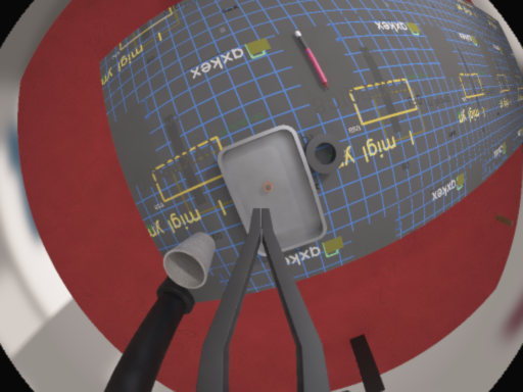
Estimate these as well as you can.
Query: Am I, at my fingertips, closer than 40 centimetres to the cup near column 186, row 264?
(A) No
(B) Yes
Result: B
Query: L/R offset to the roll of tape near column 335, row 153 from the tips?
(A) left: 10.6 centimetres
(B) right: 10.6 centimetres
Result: B
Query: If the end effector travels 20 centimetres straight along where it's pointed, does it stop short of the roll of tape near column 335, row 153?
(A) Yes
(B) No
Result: B
